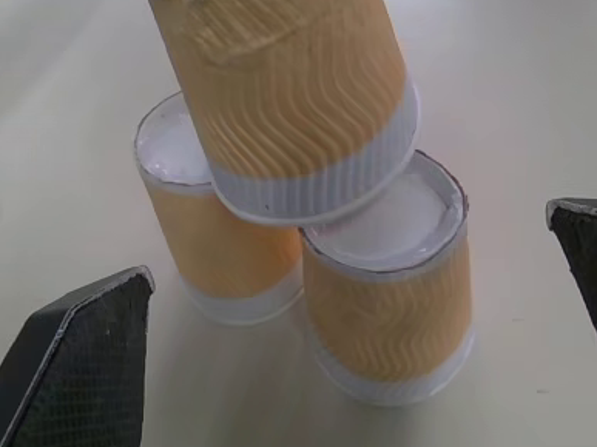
| farther item, the surface at (51, 71) vs the surface at (76, 305) | The surface at (51, 71) |
| farther item, the surface at (179, 252) vs the surface at (225, 130) | The surface at (179, 252) |
| farther item, the surface at (2, 174) vs the surface at (384, 73) | The surface at (2, 174) |
| depth at the surface at (358, 17) | 15 cm |
| Euclidean distance the surface at (384, 73) to the surface at (2, 174) | 25 cm |
